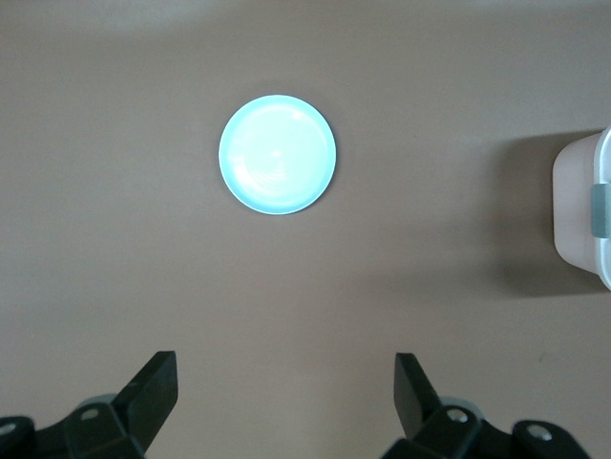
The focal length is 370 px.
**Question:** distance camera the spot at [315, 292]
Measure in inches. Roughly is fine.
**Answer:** 24 inches

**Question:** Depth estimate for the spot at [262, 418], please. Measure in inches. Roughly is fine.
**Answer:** 25 inches

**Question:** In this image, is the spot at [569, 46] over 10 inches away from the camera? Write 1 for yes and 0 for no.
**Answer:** 1

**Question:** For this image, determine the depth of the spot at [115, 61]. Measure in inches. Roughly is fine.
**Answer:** 23 inches

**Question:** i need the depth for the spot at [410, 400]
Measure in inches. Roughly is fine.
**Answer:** 5 inches

